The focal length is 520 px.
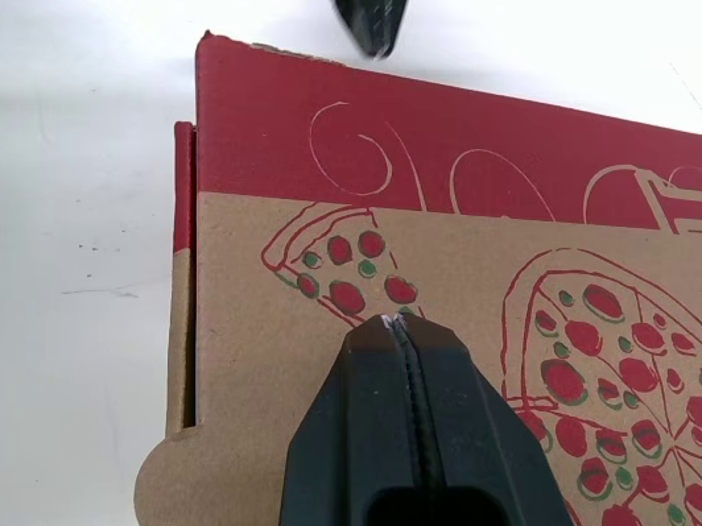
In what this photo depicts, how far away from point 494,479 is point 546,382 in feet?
0.187

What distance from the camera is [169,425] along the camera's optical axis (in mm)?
86

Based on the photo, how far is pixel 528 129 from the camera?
0.518 feet

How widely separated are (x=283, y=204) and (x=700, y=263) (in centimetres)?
12.5

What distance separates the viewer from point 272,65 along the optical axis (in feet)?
0.438

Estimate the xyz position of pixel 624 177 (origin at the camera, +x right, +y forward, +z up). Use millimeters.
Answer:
(85, 160, 27)

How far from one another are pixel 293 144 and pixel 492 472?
0.084m

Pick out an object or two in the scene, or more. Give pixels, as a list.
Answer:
- pale cream counter (48, 162)

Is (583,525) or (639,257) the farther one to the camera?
(639,257)

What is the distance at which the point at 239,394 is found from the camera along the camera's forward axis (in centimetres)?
9.0

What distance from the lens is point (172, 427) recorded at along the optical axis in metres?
0.086

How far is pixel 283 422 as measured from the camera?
88mm

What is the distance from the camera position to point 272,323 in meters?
0.100

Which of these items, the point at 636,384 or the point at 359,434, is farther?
the point at 636,384

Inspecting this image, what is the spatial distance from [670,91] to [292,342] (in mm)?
307

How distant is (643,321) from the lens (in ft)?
0.427

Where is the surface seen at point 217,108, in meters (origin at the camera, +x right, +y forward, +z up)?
(-0.030, 0.116, 0.034)
